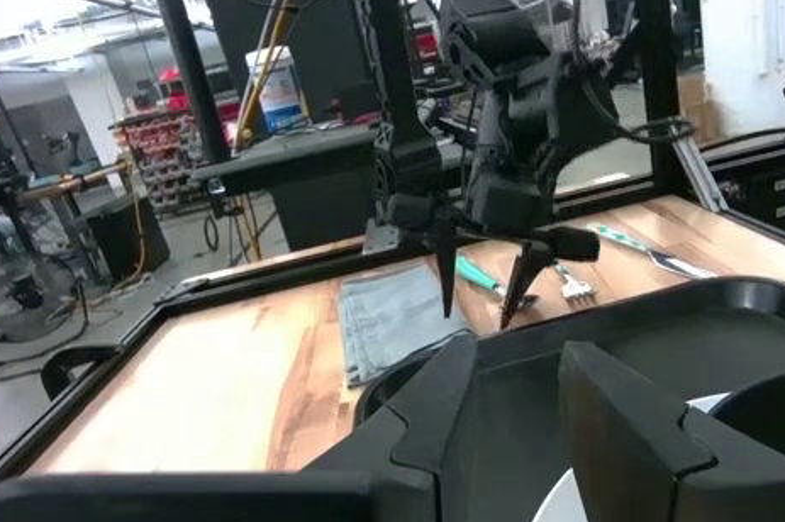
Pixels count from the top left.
Q: Is 20 centimeters more than the distance from the fingertips to the grey napkin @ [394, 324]? Format: JSON
A: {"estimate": false}
